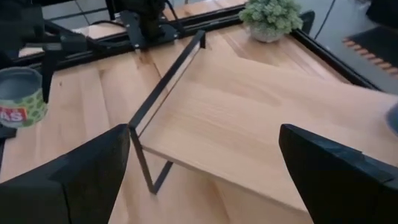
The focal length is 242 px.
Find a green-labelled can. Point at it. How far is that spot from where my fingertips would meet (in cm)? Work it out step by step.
Where the fingertips would meet: pixel (209, 132), depth: about 10.9 cm
Green-labelled can: pixel (16, 105), depth: about 31.2 cm
Ahead = object depth - fingertip depth = 31.2 - 10.9 = 20.3 cm
Right of the fingertips: about -23.2 cm
Down from the fingertips: about 0.0 cm
Total distance = sqrt(ahead^2 + right^2 + down^2) = sqrt(20.3^2 + (-23.2)^2 + 0.0^2) = 30.8 cm
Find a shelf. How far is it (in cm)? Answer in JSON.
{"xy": [247, 127], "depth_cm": 29.2}
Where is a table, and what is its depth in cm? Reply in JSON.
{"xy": [33, 148], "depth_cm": 45.3}
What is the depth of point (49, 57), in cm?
30.7
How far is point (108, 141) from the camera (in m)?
0.084
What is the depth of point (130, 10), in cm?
59.1
